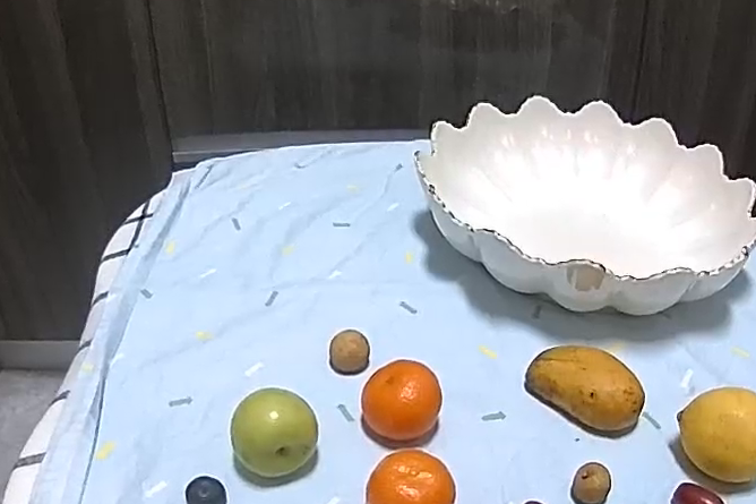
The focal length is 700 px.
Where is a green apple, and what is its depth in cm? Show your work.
Pixel: (273, 435)
Endpoints: (273, 387), (273, 484)
Apparent size = 484 - 387 = 97 px
Physical size ≈ 5.3 cm
Distance from the camera = focal length · physical size / apparent size = 700 · 5.3 / 97 = 38.2 cm
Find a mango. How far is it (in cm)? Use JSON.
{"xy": [585, 389], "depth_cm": 38.4}
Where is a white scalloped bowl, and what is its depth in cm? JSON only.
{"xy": [585, 211], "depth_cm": 58.0}
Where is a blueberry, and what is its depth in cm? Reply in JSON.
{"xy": [206, 494], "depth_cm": 36.4}
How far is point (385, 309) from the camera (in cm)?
49.3
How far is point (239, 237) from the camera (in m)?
0.57
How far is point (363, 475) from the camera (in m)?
0.38
